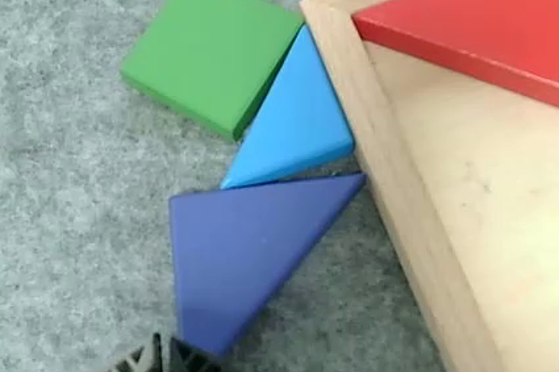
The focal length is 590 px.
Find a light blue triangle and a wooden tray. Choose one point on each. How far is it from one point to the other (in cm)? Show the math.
Light blue triangle: pixel (300, 113), depth: about 14.4 cm
Wooden tray: pixel (418, 258), depth: about 13.2 cm
Gap across the image: about 4.3 cm
Depth gap = 14.4 - 13.2 = 1.2 cm
Total distance = sqrt(gap across the image^2 + depth gap^2) = sqrt(4.3^2 + 1.2^2) = 4.5 cm
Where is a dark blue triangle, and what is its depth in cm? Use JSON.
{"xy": [238, 251], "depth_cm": 13.8}
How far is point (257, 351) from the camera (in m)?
0.141
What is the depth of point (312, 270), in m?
0.144
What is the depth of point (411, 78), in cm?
14.9
